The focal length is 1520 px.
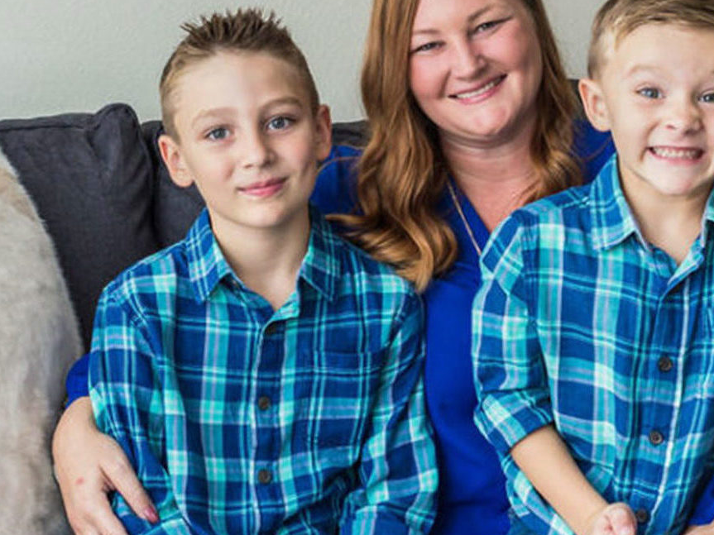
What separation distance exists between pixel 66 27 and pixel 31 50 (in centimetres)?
6

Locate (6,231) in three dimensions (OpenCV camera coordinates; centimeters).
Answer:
(-42, -4, 183)

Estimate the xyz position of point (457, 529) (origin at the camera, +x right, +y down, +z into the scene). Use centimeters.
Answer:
(12, 31, 180)

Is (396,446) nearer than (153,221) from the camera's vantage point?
Yes

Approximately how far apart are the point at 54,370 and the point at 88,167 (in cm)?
35

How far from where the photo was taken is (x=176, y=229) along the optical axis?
2.06m

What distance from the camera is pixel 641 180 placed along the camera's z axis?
1.68 m

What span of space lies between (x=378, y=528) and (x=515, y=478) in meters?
0.16

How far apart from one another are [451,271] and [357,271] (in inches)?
5.4

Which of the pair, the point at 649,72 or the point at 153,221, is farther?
the point at 153,221

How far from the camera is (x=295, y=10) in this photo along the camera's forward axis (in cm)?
243

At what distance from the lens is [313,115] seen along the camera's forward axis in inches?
66.5

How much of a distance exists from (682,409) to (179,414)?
543 mm

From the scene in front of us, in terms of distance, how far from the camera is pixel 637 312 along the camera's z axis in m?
1.65

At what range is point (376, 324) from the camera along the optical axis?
1.74 m

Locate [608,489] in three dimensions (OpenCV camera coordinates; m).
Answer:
(0.27, 0.24, 1.67)

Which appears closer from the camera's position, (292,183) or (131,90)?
(292,183)

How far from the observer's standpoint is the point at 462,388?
1784mm

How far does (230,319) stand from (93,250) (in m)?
0.36

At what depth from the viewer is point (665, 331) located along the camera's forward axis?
1.65m

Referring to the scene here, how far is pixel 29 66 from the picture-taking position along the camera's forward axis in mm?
2336
